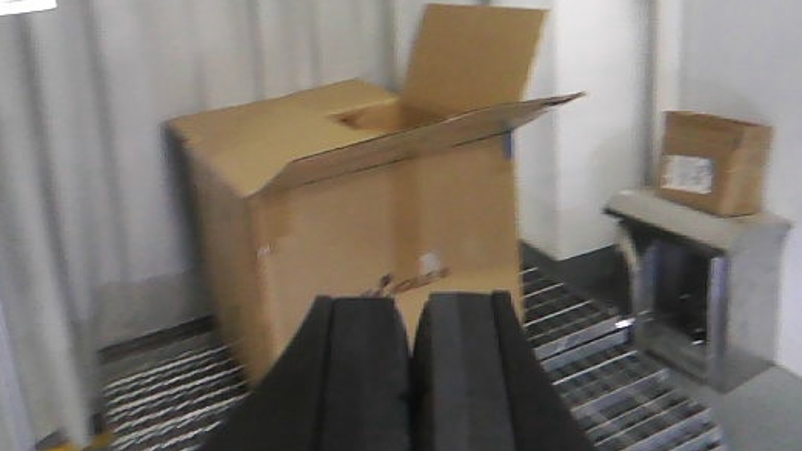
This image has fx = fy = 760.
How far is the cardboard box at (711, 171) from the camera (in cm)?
162.5
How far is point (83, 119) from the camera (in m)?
1.590
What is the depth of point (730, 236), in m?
1.562
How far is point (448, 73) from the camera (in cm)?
156.0
